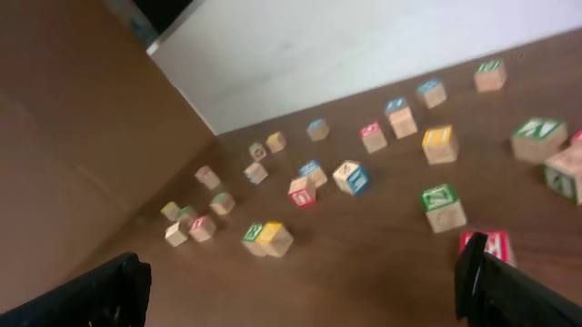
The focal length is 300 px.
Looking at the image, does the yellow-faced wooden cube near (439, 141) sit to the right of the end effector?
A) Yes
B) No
A
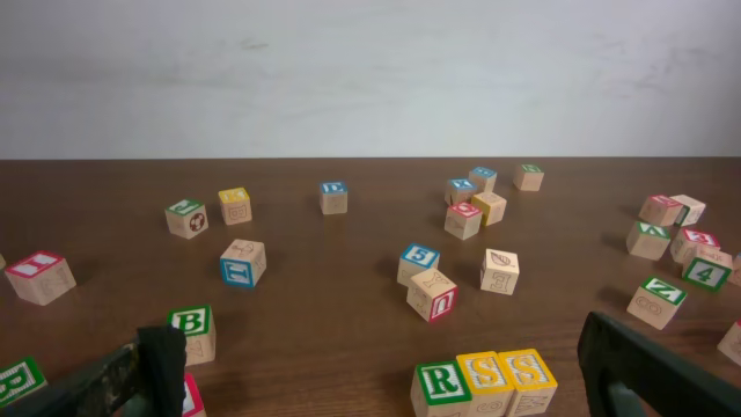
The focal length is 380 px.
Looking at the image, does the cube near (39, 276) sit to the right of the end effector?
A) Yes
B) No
B
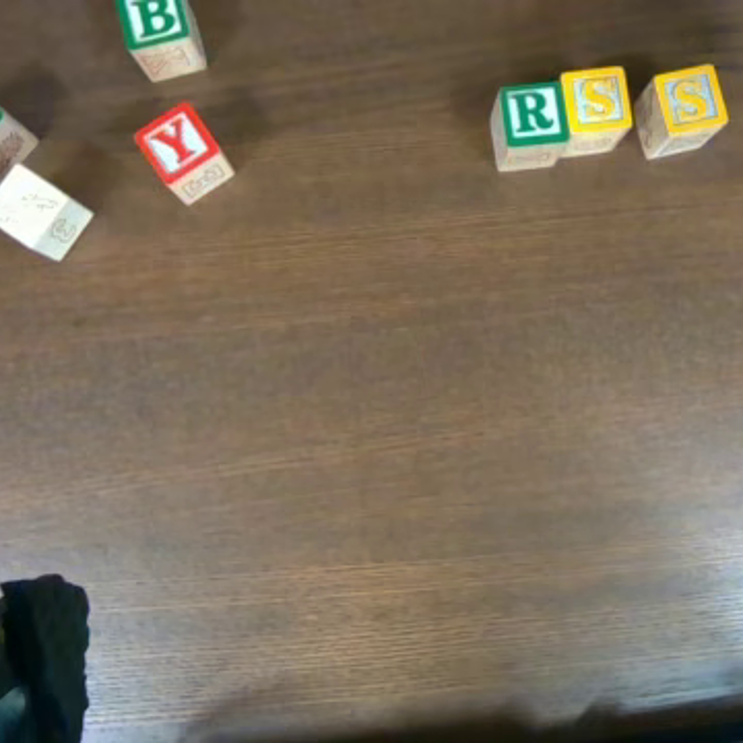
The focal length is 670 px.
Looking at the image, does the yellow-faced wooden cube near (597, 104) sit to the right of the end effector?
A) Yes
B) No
A
